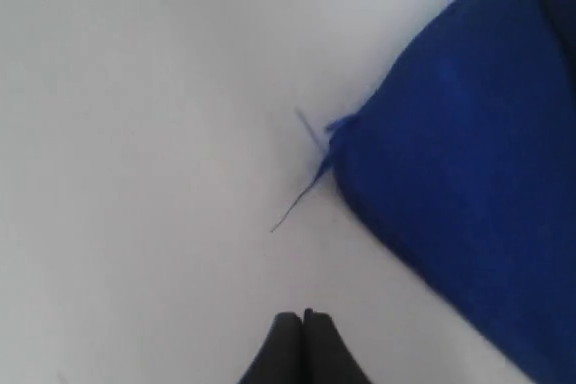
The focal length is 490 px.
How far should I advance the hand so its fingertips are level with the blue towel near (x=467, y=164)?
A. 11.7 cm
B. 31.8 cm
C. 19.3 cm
A
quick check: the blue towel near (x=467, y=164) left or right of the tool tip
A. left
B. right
B
